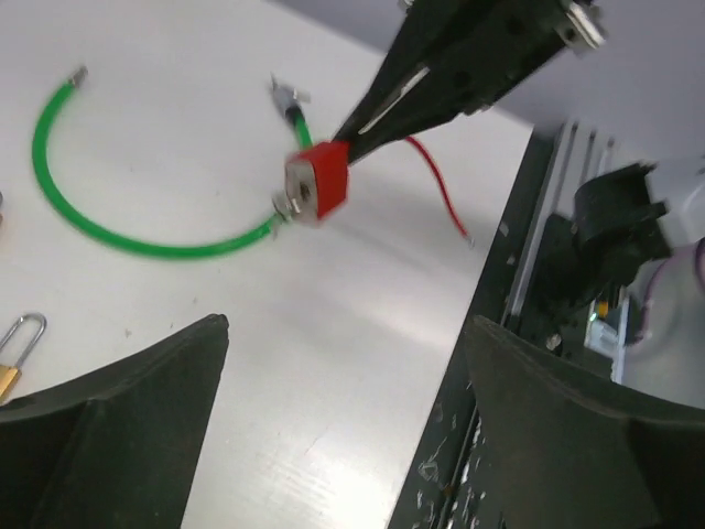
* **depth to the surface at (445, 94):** 21 centimetres
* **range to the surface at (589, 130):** 66 centimetres
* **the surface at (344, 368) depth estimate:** 39 centimetres
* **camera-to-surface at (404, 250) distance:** 47 centimetres
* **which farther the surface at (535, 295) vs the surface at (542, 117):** the surface at (542, 117)
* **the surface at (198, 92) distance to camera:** 53 centimetres
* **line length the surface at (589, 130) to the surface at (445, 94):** 57 centimetres
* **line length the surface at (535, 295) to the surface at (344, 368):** 23 centimetres
